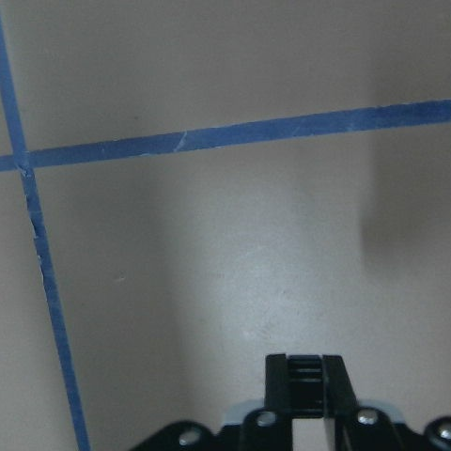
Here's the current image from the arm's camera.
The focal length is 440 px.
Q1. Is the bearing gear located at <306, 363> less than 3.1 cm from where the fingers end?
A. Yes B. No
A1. A

